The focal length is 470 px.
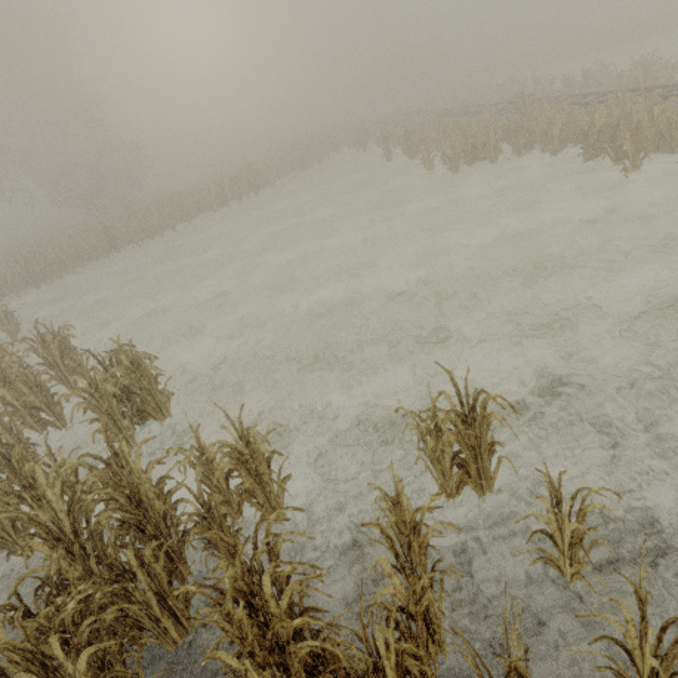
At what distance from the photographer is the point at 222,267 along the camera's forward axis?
18951 mm

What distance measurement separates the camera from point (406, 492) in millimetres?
5890

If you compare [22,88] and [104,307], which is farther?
[22,88]

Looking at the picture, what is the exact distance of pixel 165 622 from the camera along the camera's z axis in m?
4.81

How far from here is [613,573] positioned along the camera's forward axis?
164 inches

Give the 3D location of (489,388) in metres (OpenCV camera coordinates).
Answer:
(2.37, 0.78, 7.26)

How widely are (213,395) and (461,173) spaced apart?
15.9m

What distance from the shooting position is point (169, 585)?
462 cm

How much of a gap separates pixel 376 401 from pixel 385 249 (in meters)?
8.15

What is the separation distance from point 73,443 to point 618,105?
738 inches

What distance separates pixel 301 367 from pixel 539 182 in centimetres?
1175

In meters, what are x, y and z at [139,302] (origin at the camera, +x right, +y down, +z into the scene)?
(-7.25, -1.29, 17.94)

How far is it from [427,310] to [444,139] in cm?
1354

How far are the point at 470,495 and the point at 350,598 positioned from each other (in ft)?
5.98

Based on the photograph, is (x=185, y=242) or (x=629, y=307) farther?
(x=185, y=242)

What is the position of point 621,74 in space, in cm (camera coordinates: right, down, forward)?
(1463, -1364, 2433)

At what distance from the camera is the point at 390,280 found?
1265 cm

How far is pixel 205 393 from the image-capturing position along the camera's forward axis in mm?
10155

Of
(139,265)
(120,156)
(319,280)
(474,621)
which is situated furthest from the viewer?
(120,156)

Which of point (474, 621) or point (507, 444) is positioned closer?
point (474, 621)

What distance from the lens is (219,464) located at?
5.87 m

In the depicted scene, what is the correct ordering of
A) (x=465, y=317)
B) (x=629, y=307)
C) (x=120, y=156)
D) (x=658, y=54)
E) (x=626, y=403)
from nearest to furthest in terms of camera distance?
(x=626, y=403) → (x=629, y=307) → (x=465, y=317) → (x=658, y=54) → (x=120, y=156)

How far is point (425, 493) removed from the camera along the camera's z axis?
5764mm
